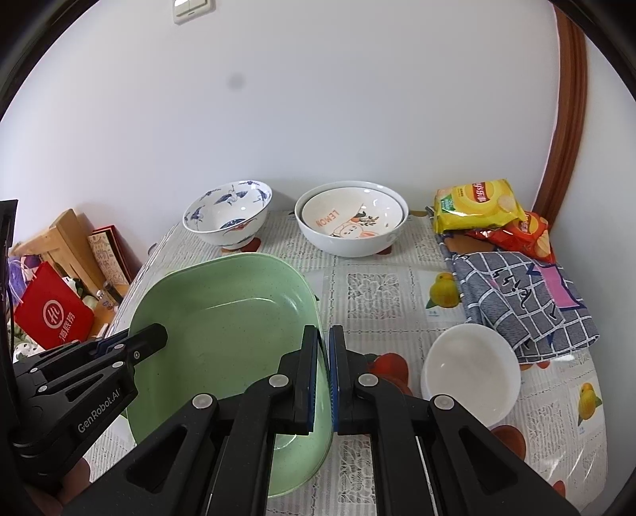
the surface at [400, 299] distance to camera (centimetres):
34.7
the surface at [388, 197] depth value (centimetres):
44.3
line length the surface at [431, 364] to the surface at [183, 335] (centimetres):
23.2
